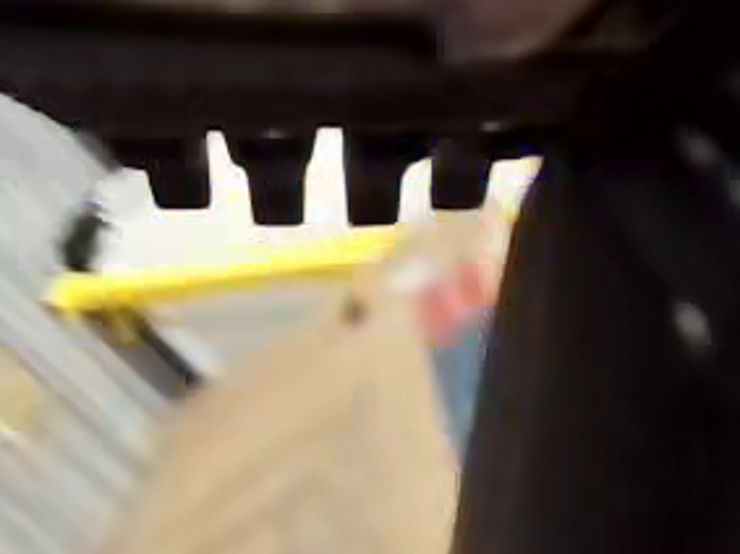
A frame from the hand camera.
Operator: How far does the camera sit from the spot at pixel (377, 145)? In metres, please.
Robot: It's 0.072 m away.
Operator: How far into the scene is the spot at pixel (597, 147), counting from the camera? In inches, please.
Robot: That's 2.2 in.
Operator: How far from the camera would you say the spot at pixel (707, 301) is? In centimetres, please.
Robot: About 4.7 cm from the camera.
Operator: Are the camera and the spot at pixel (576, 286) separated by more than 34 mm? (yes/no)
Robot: Yes.
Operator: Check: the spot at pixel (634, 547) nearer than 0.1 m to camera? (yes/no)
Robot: Yes.
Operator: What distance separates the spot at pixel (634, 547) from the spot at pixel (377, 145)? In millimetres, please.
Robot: 39 mm or so.
